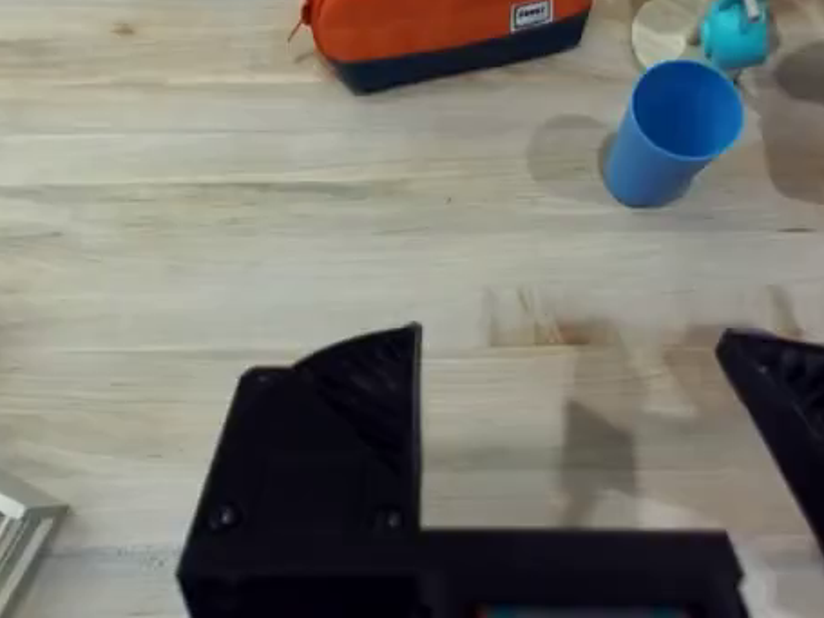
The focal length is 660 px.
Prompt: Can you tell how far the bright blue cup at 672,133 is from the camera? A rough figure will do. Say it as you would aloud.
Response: Five hundred six millimetres

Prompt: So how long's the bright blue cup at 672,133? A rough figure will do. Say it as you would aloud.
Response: One hundred thirteen millimetres

